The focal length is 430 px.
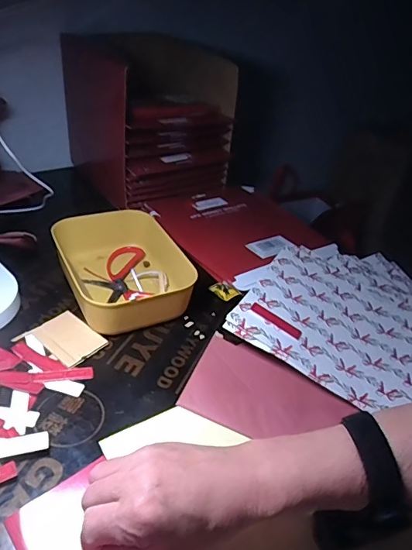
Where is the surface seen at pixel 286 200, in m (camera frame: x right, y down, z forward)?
(0.260, -0.240, 1.397)

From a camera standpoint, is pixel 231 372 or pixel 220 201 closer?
pixel 231 372

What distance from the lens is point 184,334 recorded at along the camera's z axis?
513mm

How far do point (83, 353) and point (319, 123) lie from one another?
3.141 feet

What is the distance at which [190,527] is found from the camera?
0.27 m

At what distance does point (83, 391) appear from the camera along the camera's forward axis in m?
0.43

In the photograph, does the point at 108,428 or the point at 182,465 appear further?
the point at 108,428

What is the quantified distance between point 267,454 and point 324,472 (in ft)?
0.13

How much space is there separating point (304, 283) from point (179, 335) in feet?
0.54

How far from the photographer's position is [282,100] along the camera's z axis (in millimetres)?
1188

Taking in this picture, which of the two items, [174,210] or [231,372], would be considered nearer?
[231,372]

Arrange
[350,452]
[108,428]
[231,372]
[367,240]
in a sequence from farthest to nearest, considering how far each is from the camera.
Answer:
[367,240] > [231,372] > [108,428] > [350,452]

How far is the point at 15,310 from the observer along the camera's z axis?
498 mm

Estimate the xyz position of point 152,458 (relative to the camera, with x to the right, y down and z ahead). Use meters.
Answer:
(-0.037, 0.127, 0.300)

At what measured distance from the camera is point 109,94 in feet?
2.19

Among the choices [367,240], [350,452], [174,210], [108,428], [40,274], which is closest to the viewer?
[350,452]

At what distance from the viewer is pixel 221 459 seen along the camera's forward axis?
306mm

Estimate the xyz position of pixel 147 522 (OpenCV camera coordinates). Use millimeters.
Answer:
(-36, 150, 264)

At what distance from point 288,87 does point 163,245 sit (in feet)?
2.55

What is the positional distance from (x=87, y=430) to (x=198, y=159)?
54.4 cm

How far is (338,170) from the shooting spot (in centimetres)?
122.3

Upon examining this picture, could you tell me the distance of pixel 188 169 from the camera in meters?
0.73

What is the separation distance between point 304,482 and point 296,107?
108.3 centimetres
